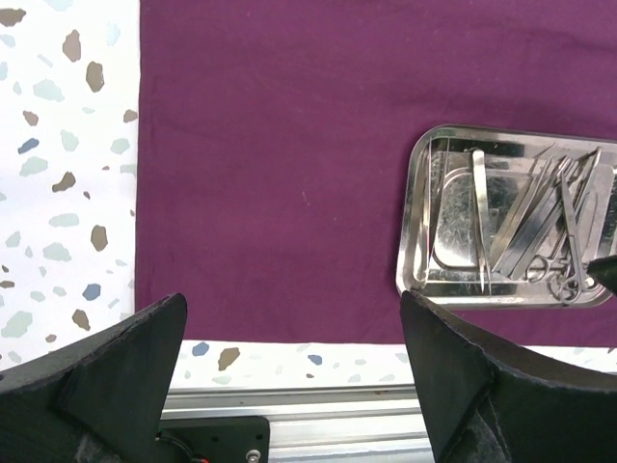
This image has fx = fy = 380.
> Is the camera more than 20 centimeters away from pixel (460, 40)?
yes
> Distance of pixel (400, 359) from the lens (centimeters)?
36.7
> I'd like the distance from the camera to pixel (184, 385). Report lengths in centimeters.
33.2
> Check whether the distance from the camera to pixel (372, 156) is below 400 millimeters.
yes
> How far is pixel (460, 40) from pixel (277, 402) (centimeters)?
35.6
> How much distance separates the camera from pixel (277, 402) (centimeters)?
35.3
